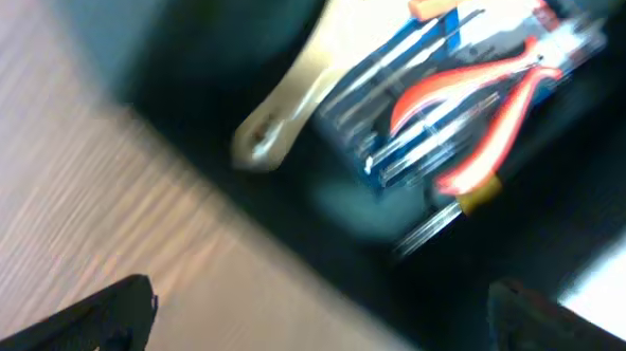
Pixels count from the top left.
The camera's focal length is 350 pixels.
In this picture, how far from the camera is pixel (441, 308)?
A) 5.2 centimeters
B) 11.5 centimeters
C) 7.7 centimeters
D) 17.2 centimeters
D
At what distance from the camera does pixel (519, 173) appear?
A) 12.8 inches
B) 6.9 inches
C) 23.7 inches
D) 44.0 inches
B
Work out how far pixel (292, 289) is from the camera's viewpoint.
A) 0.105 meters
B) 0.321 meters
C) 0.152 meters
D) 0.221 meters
D
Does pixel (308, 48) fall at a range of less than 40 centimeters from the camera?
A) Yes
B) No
A
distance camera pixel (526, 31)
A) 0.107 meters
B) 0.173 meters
B
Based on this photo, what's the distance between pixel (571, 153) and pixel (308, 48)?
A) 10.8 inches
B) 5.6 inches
B
